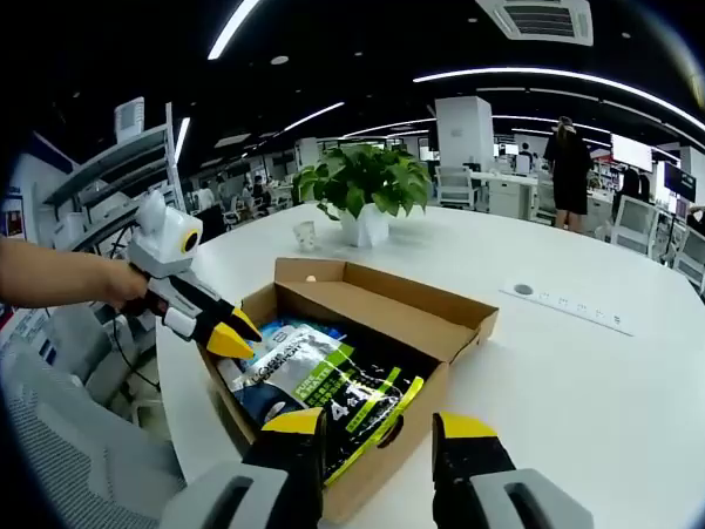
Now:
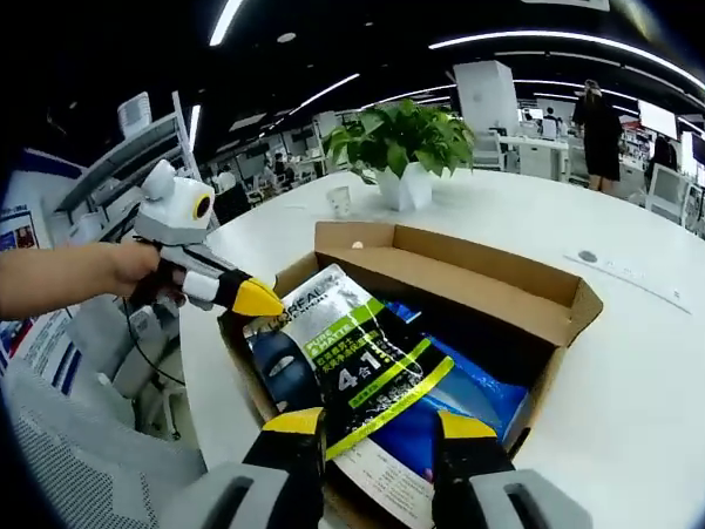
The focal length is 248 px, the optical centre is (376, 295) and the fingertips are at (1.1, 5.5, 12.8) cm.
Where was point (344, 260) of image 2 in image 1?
[296, 293]
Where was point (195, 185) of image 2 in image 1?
[185, 221]
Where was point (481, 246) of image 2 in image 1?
[413, 283]
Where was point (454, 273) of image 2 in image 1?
[388, 306]
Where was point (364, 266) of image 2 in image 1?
[311, 299]
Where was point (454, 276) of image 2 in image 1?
[387, 308]
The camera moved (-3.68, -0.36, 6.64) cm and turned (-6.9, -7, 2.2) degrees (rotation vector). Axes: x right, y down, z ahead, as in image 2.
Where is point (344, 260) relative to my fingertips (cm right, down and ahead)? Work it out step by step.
In image 1: (296, 293)
Lens distortion: too large to triangulate
Depth ≈ 26.9 cm
Right of the camera = (x - centre x) · depth / focal length = (344 - 376) · 26.9 / 248 = -3.5 cm
Down from the camera = (y - centre y) · depth / focal length = (260 - 295) · 26.9 / 248 = -3.8 cm
From the fingertips = (right, down, depth) - fingertips = (-3.5, -3.8, 26.9) - (1.1, 5.5, 12.8) = (-4.6, -9.3, 14.1) cm
Between the fingers? no
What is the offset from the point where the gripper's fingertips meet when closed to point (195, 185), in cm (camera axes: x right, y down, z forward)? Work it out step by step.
In image 1: (185, 221)
Lens distortion: too large to triangulate
Depth ≈ 17.0 cm
Right of the camera ≈ -17.1 cm
Down from the camera ≈ -10.4 cm
From the fingertips = (right, down, depth) - fingertips = (-17.1, -10.4, 17.0) - (1.1, 5.5, 12.8) = (-18.2, -15.9, 4.2) cm
Between the fingers? no
